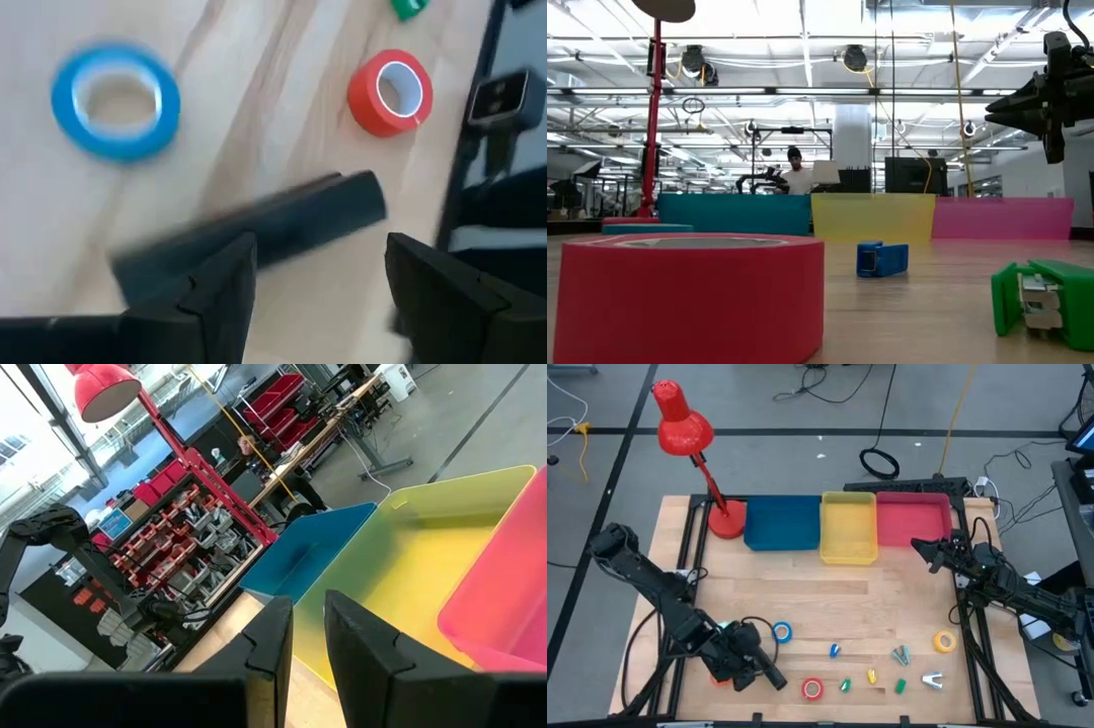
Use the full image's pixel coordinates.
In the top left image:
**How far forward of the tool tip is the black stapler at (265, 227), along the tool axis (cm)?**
5.7 cm

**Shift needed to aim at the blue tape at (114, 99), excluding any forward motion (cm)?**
Left by 11.2 cm; up by 3.8 cm

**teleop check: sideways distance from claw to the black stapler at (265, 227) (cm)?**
Left by 2.3 cm

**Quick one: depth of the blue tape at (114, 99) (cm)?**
19.1 cm

